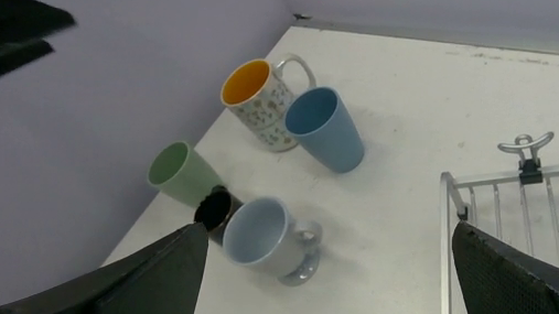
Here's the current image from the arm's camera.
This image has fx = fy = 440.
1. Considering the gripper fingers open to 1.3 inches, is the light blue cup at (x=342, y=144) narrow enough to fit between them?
No
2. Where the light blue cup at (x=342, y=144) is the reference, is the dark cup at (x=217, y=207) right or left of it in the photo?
Left
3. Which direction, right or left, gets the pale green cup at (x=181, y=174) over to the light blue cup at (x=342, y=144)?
Right
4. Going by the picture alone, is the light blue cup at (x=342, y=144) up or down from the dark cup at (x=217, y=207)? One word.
Up
